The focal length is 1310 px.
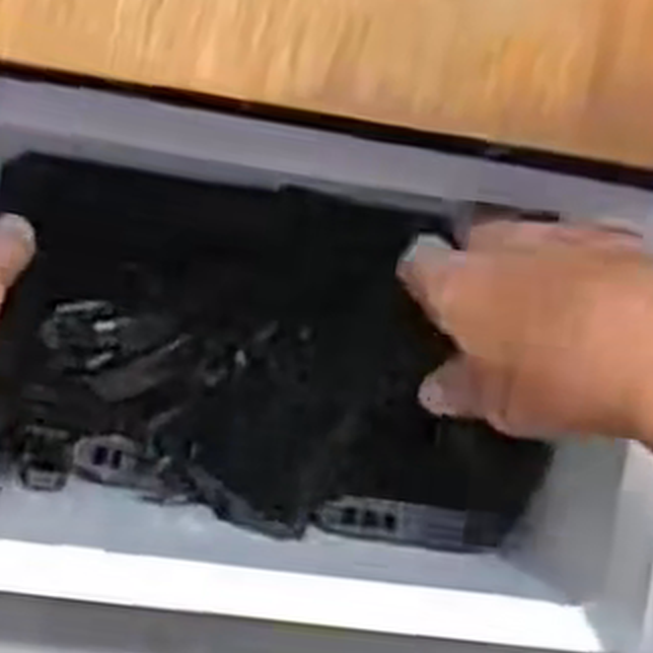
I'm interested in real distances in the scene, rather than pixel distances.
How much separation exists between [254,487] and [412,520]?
0.074 metres

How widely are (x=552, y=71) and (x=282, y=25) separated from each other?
0.276 feet

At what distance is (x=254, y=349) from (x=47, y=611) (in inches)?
8.35

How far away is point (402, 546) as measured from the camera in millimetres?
595

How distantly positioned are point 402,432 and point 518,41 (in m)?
0.244

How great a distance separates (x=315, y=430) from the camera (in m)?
0.592

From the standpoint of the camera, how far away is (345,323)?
1.964ft

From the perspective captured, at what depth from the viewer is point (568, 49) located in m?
0.399

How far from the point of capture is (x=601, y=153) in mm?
401

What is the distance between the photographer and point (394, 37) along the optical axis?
39.3 centimetres

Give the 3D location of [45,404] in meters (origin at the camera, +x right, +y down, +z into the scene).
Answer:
(-0.129, 0.036, 0.619)

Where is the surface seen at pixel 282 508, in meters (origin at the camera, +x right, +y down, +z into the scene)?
(-0.019, 0.080, 0.586)

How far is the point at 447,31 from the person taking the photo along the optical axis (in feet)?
1.295

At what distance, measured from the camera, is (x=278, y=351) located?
59.7cm

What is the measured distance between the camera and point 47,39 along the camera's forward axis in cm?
38.3

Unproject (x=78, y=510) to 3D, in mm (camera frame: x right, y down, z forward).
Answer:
(-105, 77, 568)
